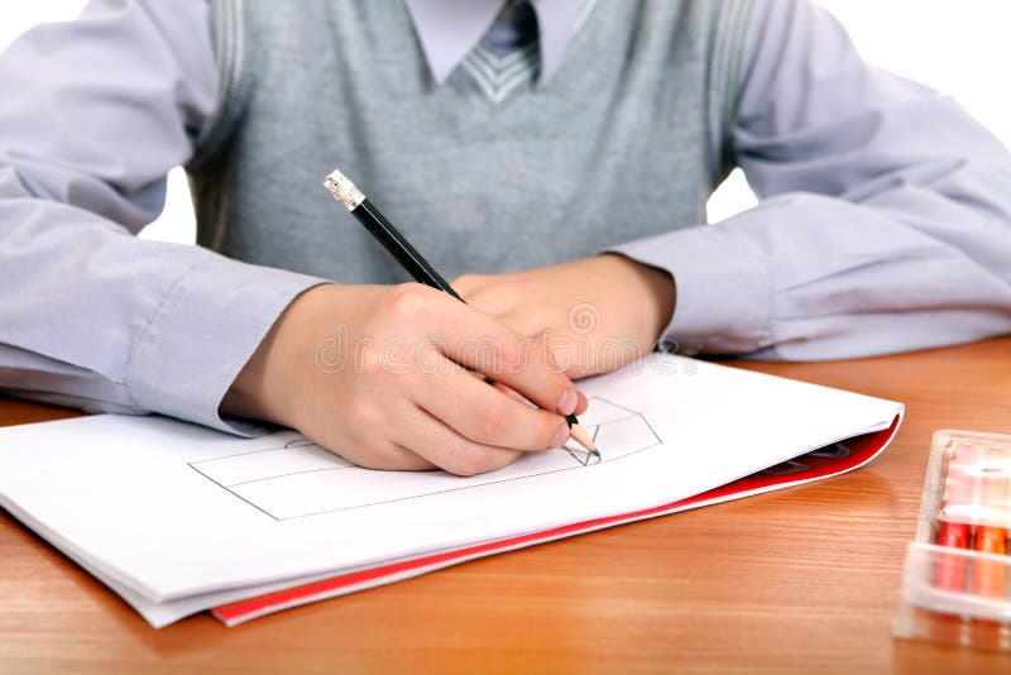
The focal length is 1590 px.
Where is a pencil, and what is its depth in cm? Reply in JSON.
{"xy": [412, 261], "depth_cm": 68.1}
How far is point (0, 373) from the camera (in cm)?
74.0
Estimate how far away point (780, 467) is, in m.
0.650
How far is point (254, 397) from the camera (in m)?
0.684
